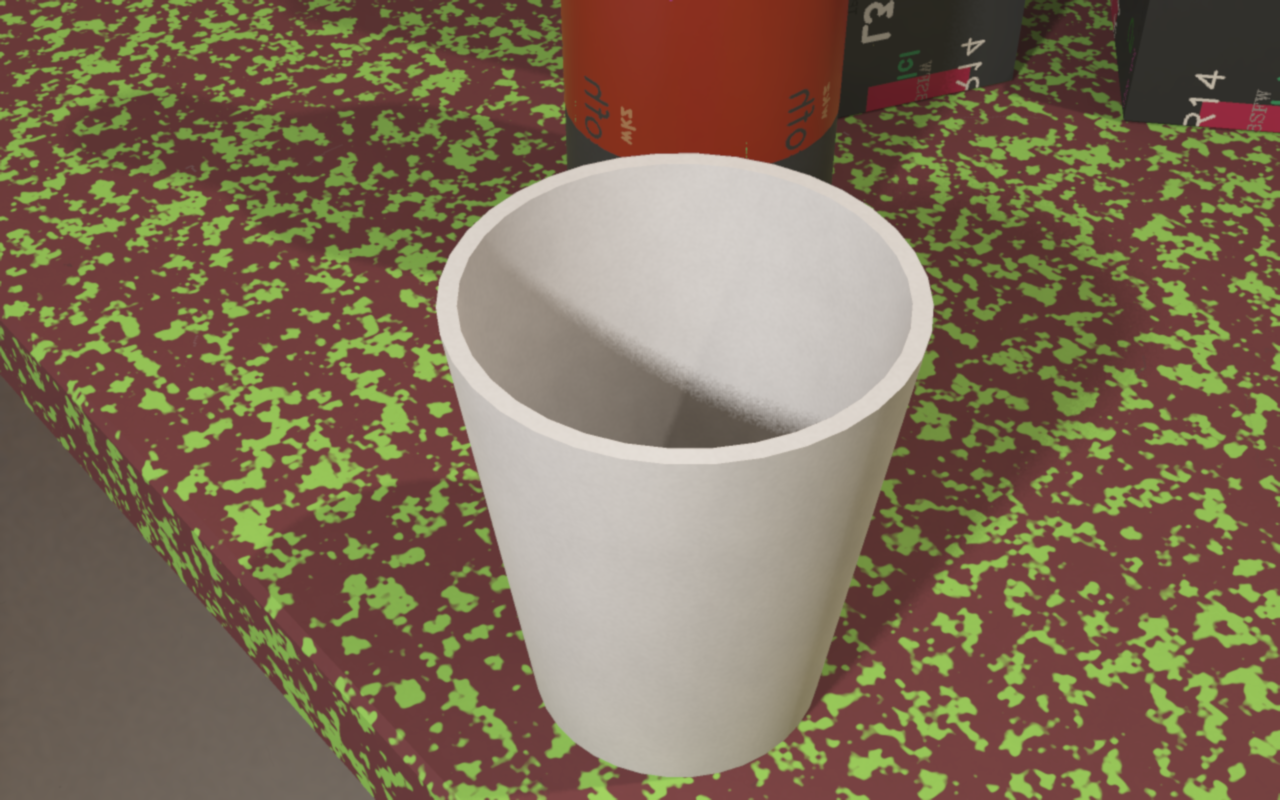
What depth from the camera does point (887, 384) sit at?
238mm

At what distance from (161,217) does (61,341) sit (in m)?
0.048

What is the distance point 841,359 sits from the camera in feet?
0.920

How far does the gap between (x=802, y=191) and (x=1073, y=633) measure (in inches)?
3.98

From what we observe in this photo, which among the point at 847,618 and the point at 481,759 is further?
the point at 847,618

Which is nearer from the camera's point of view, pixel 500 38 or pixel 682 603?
pixel 682 603

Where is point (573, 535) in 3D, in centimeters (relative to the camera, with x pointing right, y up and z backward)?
(-0.9, -1.9, -24.5)

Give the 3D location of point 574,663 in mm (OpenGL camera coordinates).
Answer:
(-10, -42, -273)

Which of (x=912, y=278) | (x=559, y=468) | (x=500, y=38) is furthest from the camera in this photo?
(x=500, y=38)

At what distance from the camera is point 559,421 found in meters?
0.295

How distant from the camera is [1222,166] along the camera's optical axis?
42.5cm

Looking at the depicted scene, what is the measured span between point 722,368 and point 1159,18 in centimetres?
18.7

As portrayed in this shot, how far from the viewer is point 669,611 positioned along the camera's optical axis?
25.2 cm

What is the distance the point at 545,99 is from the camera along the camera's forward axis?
1.472 ft

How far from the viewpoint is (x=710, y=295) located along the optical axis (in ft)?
0.955

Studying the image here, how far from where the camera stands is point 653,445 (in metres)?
0.309

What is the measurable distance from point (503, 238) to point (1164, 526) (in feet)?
0.486
